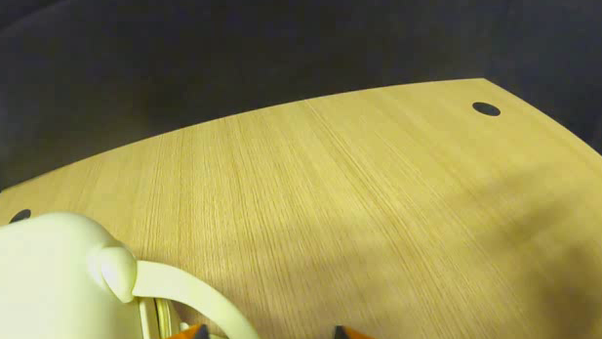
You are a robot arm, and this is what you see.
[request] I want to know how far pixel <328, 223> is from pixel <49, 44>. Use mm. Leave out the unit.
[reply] 435
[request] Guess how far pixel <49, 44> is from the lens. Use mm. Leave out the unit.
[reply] 285
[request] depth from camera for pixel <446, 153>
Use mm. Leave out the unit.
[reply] 357
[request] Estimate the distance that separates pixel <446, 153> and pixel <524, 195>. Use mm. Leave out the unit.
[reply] 115
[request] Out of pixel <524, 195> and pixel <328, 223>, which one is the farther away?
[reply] pixel <524, 195>
